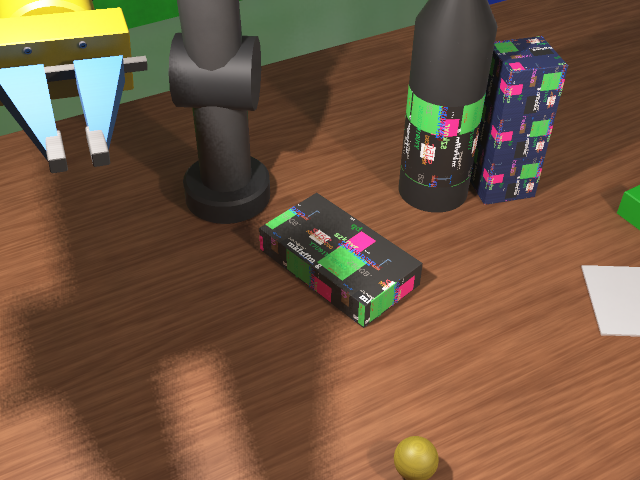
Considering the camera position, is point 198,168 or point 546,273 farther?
point 198,168

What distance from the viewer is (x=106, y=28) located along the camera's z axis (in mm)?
517

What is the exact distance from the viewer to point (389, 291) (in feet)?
2.769

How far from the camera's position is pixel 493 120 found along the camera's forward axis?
927 millimetres

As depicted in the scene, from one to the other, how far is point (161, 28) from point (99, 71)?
2.777 m

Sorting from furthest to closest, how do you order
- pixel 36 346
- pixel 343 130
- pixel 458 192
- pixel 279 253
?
pixel 343 130
pixel 458 192
pixel 279 253
pixel 36 346

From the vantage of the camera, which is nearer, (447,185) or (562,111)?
(447,185)

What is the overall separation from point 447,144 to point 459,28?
0.142 meters

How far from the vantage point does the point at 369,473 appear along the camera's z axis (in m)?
0.720

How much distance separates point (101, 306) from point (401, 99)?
21.46 inches

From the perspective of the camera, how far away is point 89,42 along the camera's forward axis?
51.4 centimetres

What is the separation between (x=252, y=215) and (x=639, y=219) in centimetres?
46.7

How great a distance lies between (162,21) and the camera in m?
3.187

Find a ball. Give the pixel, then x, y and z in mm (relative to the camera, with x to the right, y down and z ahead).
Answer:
(416, 458), at (84, 190, 689)

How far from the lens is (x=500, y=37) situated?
1303 mm

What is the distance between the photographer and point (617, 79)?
121.3 cm

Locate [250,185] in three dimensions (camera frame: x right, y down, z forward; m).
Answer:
(-0.084, -0.066, 0.963)

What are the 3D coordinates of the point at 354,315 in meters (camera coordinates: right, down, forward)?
(0.037, 0.080, 0.845)
